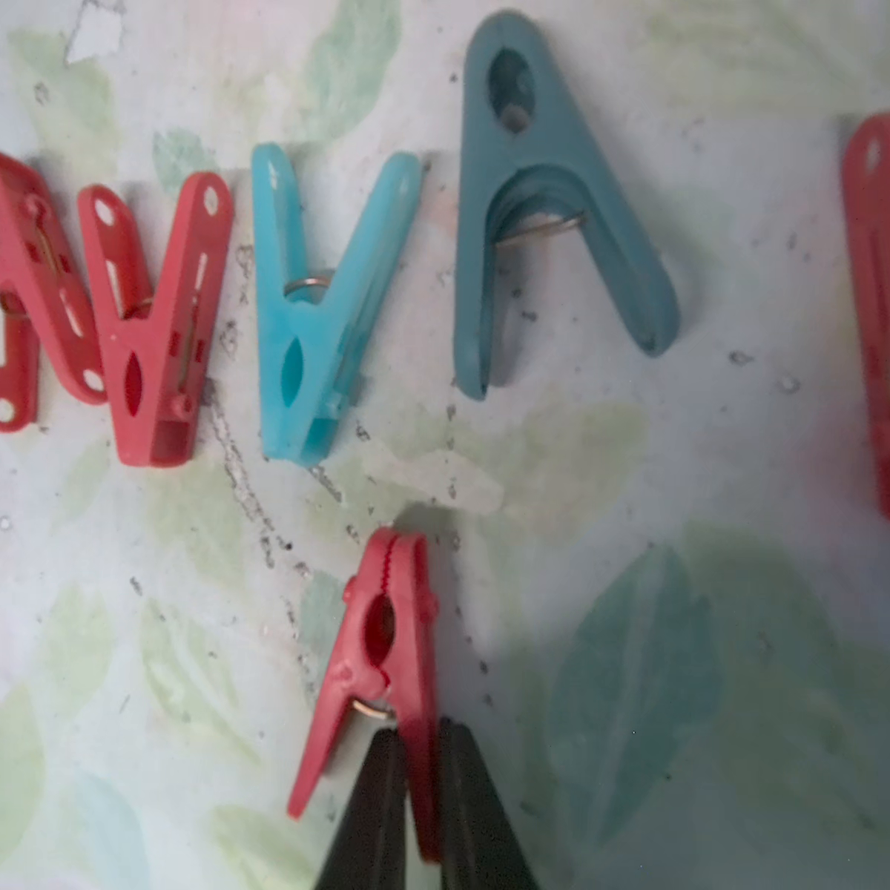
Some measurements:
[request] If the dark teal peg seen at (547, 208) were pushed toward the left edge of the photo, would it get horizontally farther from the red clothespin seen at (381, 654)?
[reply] No
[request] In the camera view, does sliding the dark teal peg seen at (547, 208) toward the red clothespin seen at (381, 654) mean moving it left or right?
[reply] Left
